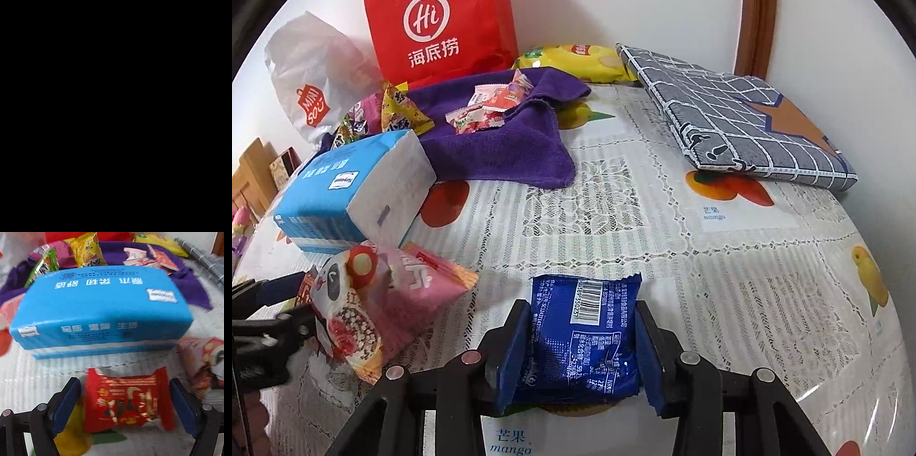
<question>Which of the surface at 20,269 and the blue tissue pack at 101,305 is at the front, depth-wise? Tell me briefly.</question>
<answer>the blue tissue pack at 101,305</answer>
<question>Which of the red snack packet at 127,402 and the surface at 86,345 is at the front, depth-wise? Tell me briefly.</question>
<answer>the red snack packet at 127,402</answer>
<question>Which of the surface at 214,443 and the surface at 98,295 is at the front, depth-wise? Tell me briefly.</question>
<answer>the surface at 214,443</answer>
